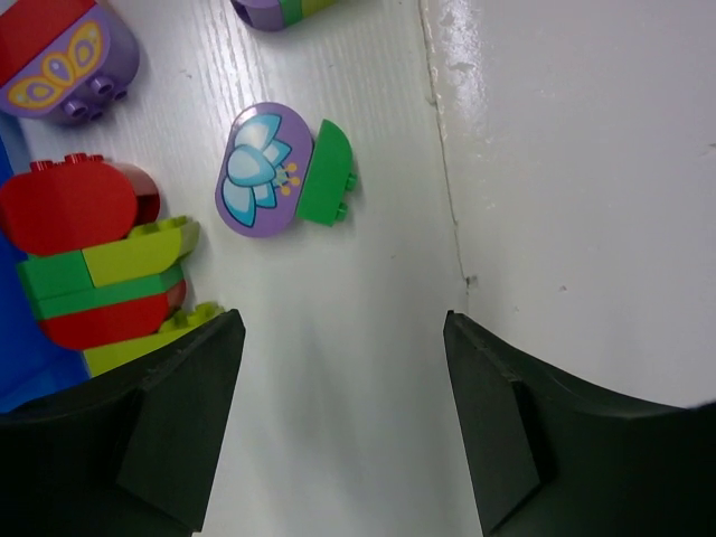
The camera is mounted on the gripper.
Looking at the red butterfly brick seen at (56,57), you'd find the gripper off to the right in this shot.
As seen in the photo, from the purple flower brick seen at (260,170) the gripper is off to the right.
Vertical direction in the photo, the green brick seen at (330,172) to the red butterfly brick seen at (56,57): up.
Left/right direction to push the green brick seen at (330,172) to the red butterfly brick seen at (56,57): left.
The purple flower brick seen at (260,170) is the target; the vertical direction the red butterfly brick seen at (56,57) needs to travel in the image is down.
